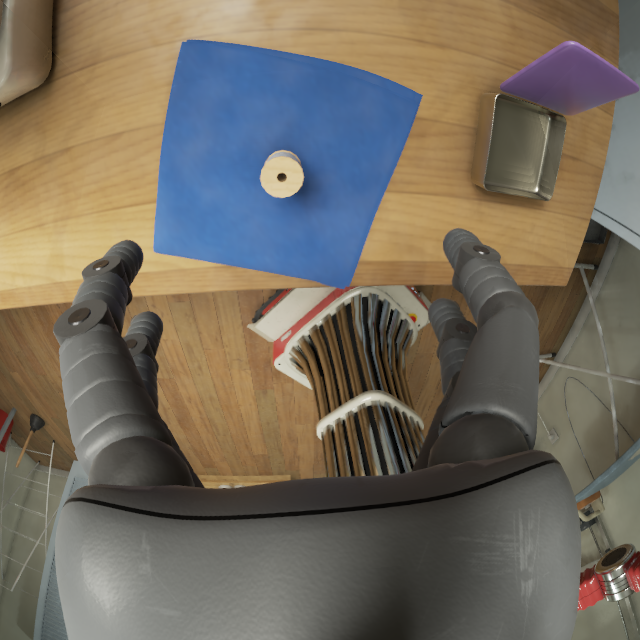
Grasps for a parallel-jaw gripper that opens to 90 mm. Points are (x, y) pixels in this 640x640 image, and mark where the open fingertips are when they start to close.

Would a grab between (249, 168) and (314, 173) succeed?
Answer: Yes

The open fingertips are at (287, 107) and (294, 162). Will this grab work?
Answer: No

